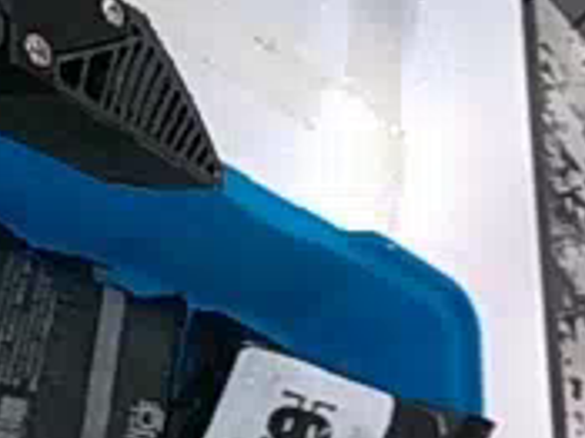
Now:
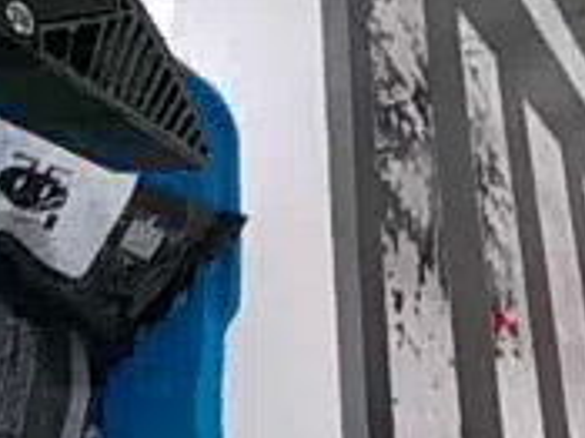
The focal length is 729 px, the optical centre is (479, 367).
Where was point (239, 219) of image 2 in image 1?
[486, 424]
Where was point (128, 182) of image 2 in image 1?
[386, 404]
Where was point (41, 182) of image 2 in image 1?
[308, 420]
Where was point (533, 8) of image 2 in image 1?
out of view
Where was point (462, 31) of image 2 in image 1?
out of view
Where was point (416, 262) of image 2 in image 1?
out of view
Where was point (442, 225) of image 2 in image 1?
out of view
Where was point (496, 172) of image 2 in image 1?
out of view
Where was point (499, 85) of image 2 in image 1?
out of view
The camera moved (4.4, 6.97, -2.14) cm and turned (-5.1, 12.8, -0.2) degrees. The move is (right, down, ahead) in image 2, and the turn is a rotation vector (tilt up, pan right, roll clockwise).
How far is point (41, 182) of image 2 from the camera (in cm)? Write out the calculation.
Match in image 1: (308, 420)
Lens distortion: small
Without the rotation = (308, 420) rotated by (5.1, -12.8, 0.2) degrees = (124, 355)
Shift in y = 355 - 182 = 173 px
Pixels from centre = 355 - 367 = -12 px
Depth = (focal length × move down - pixels from centre × move ahead) / shift = (729 × 6.97 - (-12) × (-2.14)) / 173 = (5081.13 - 25.68) / 173 = 5055.45 / 173 = 29.2 cm
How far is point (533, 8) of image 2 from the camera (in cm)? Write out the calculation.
Match in image 1: out of view, so can't triangulate
Estimated depth ≈ 435.6 cm
